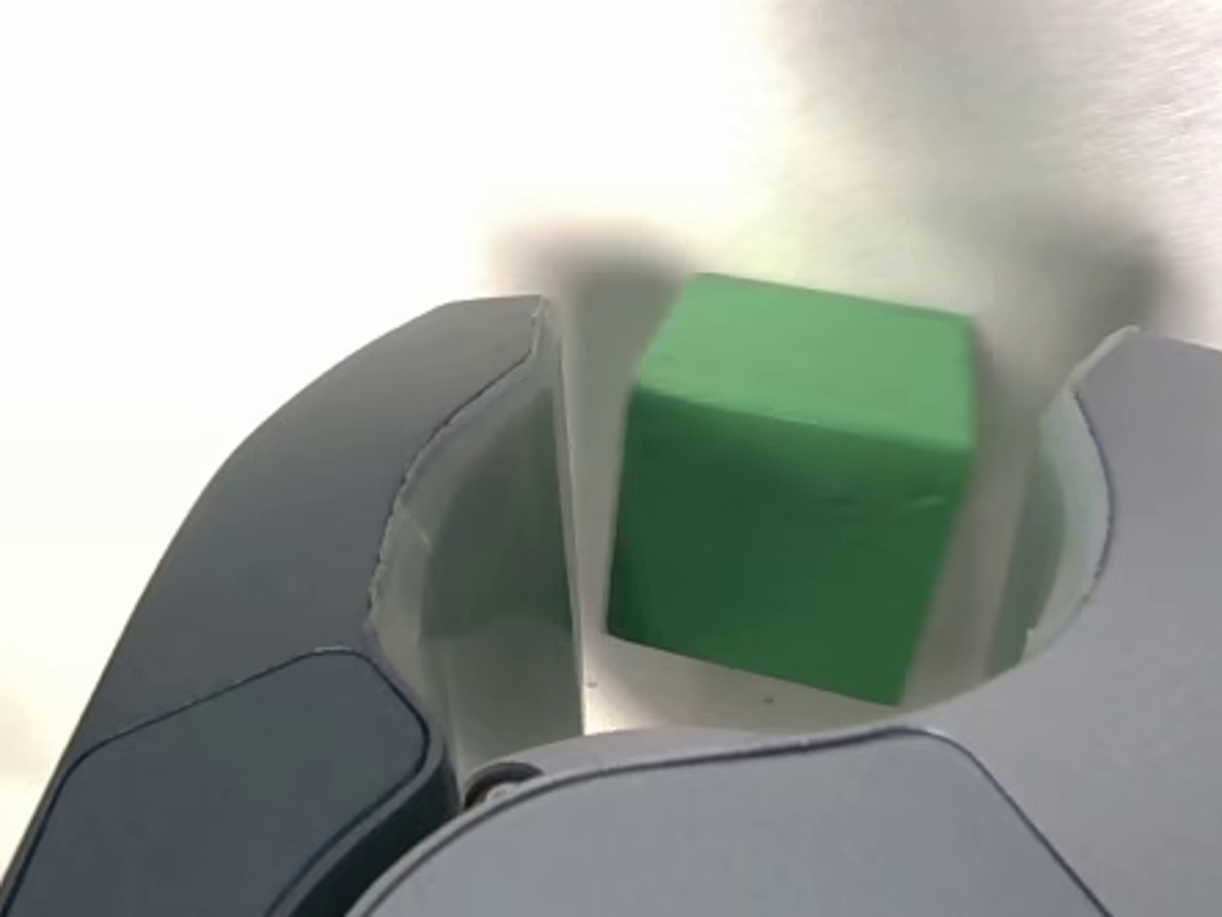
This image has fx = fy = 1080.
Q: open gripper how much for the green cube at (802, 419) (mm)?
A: That'd be about 39 mm.
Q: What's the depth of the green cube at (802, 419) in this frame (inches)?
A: It's 5 in away.
